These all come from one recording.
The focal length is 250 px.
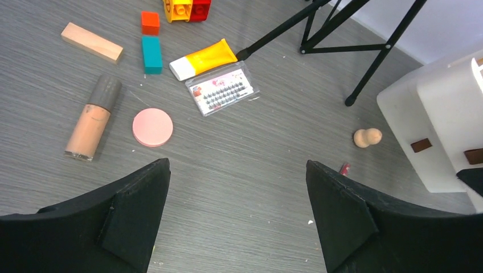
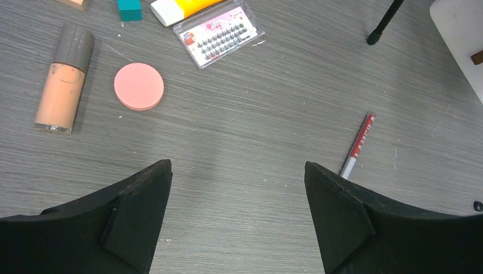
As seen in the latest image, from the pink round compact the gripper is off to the right.
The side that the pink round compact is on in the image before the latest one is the left.
